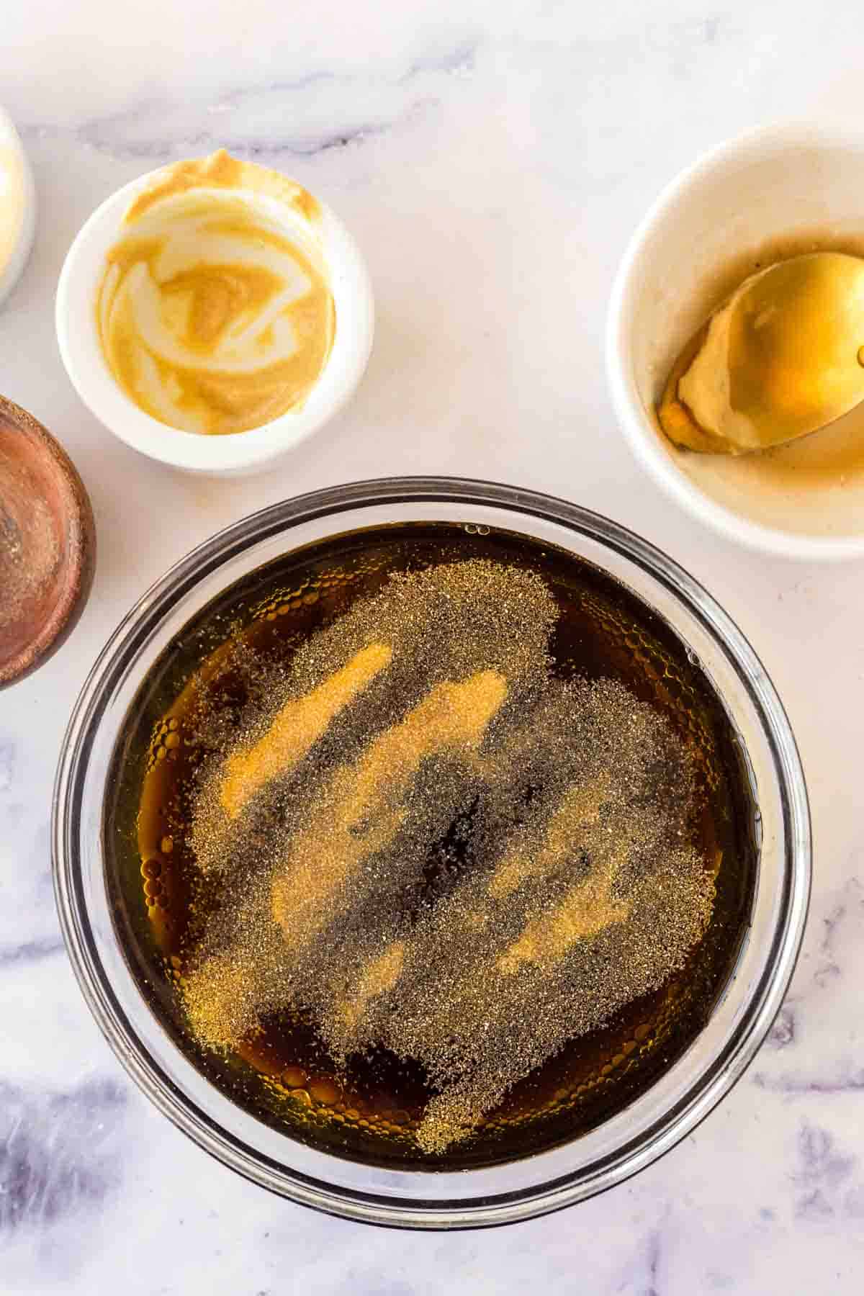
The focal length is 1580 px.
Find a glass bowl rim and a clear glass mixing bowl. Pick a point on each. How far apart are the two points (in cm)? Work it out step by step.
Glass bowl rim: pixel (228, 1140), depth ~ 36.2 cm
Clear glass mixing bowl: pixel (530, 1172), depth ~ 36.3 cm
Offset across the image ~ 7.0 cm
Depth offset = 36.3 - 36.2 = 0.1 cm
Straight-line distance = sqrt(offset across the image**2 + depth offset**2) = sqrt(7.0**2 + 0.1**2) = 7.0 cm
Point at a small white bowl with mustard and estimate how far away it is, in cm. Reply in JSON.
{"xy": [214, 314], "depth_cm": 36.7}
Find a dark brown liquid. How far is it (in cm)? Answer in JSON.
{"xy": [291, 1037], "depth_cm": 36.1}
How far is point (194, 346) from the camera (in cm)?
36.6
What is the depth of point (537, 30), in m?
0.369
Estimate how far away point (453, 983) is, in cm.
35.5
